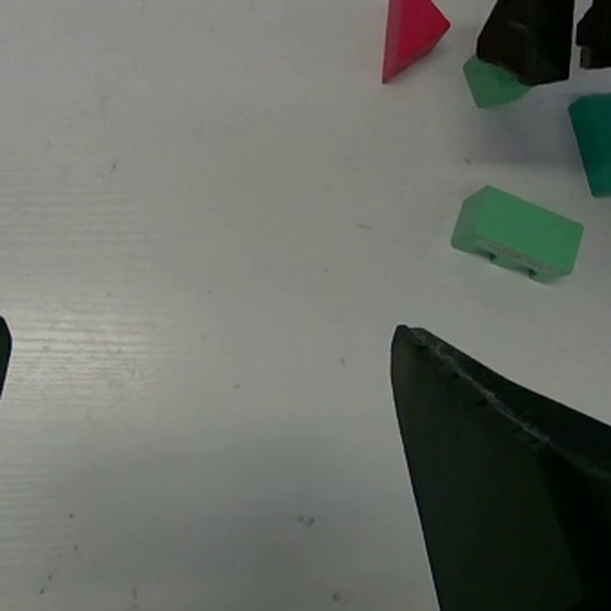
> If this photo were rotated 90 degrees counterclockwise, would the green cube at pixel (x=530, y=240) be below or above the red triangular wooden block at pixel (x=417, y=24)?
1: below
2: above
2
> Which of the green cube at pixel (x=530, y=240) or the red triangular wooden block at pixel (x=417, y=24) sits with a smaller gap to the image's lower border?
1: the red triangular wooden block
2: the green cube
2
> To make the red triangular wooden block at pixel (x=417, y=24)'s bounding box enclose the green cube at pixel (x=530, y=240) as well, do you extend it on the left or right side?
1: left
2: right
2
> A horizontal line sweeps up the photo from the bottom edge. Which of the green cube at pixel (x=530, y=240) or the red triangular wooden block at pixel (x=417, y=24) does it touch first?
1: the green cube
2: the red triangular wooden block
1
